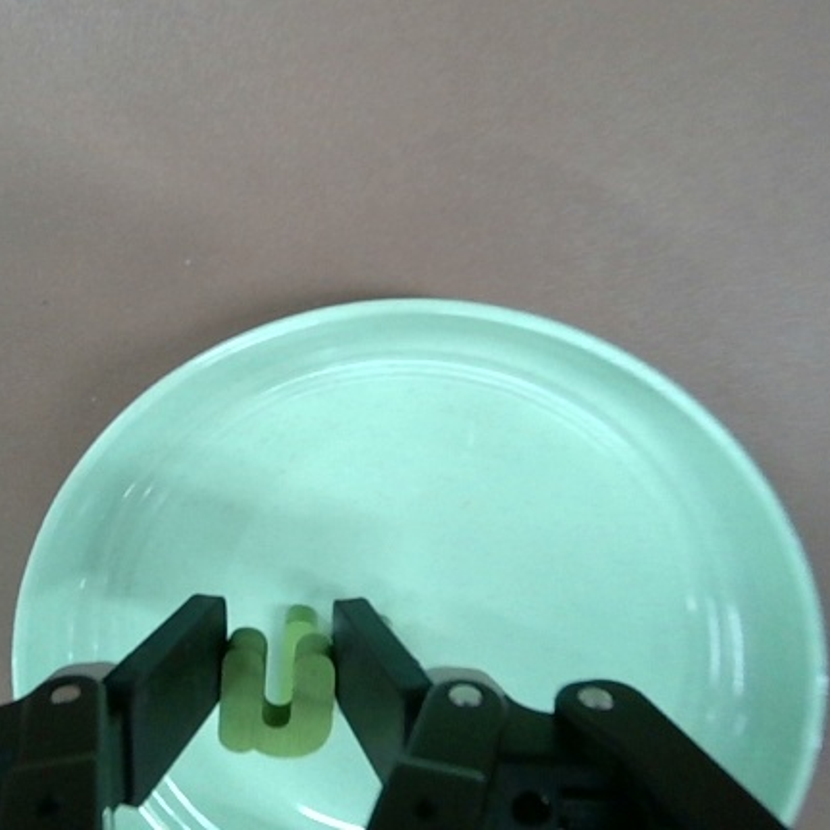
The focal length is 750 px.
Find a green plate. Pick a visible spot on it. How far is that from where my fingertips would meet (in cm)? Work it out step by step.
Where the fingertips would meet: at (279, 658), depth ≈ 16.4 cm
Green plate: at (476, 468), depth ≈ 19.4 cm
Forward = object depth − fingertip depth = 19.4 − 16.4 = 3.0 cm
Right of the fingertips ≈ 4.9 cm
Down from the fingertips ≈ -3.8 cm
Straight-line distance = √(forward² + right² + down²) = √(3.0² + 4.9² + (-3.8)²) = 6.9 cm
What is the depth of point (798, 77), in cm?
17.9
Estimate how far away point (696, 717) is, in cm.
19.8
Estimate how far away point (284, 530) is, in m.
0.20
